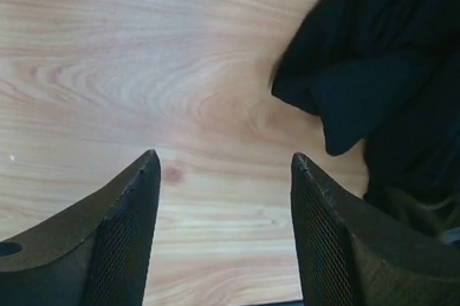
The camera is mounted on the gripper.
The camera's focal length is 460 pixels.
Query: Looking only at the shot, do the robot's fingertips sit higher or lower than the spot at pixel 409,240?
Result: higher
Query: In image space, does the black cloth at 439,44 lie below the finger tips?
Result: no
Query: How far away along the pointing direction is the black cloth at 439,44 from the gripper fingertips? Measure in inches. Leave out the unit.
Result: 6.3
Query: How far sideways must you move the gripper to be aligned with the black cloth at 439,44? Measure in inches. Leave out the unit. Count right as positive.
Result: 5.9
